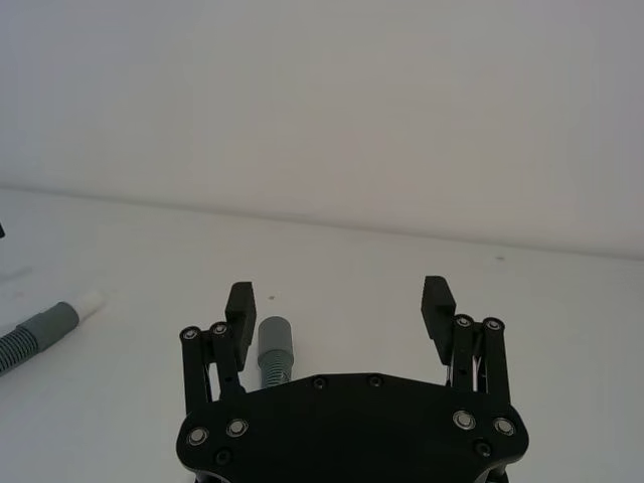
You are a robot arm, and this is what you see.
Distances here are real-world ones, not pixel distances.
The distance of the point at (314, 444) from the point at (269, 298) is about 29.3 centimeters.
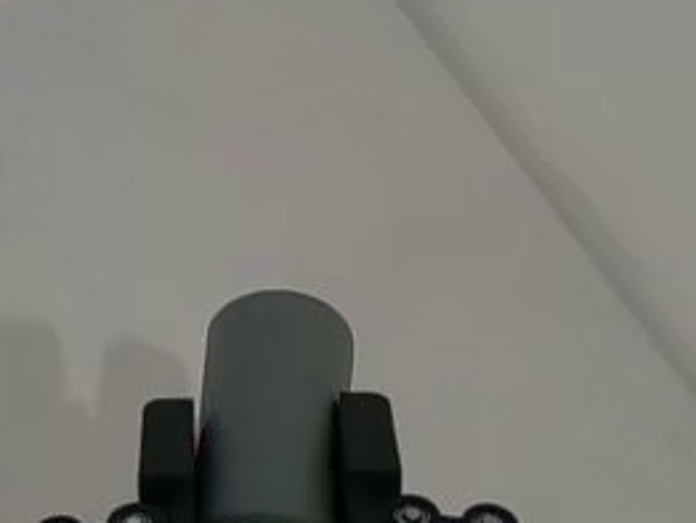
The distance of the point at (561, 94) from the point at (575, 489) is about 17.1 centimeters.
